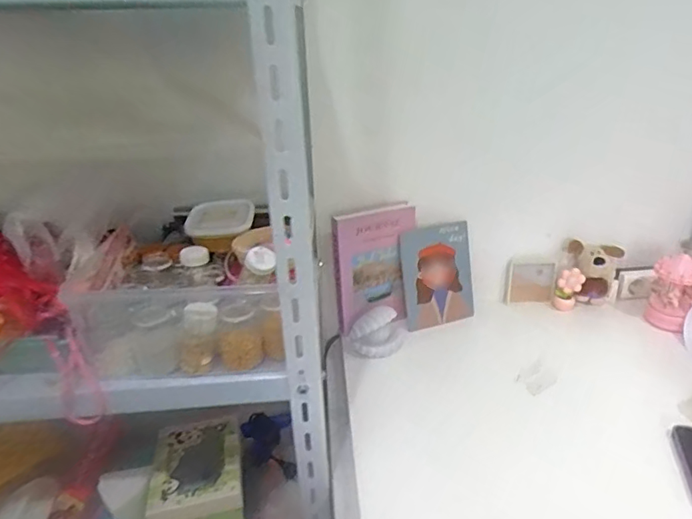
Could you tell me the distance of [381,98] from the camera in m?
0.976

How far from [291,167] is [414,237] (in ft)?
1.603

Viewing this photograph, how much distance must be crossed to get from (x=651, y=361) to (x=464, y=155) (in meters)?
0.521

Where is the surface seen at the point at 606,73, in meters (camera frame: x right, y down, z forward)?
(0.505, -0.361, 0.990)

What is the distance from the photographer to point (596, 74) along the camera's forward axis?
996 mm

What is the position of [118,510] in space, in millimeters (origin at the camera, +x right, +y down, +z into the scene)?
(-329, 365, 797)

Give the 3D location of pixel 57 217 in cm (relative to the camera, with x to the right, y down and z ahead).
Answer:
(-37.9, -5.5, 72.8)

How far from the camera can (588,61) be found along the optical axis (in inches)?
39.01

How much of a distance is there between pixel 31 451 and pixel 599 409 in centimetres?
94.4

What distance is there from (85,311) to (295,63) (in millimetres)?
373

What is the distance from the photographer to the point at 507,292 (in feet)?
3.513

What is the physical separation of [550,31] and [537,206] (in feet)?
1.114

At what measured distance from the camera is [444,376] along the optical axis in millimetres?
880

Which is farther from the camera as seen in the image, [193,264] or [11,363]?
[193,264]

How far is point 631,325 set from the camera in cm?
100.2

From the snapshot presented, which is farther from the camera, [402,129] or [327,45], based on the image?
[402,129]

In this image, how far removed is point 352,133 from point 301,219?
432mm

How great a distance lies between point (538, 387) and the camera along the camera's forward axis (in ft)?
2.794

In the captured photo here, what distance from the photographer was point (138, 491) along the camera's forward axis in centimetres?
82.3

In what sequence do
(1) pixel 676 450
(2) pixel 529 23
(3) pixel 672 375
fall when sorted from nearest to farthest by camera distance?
(1) pixel 676 450, (3) pixel 672 375, (2) pixel 529 23

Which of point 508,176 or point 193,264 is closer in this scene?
point 193,264

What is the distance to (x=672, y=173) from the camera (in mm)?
1021

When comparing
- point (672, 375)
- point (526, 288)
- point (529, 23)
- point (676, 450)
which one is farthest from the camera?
point (526, 288)
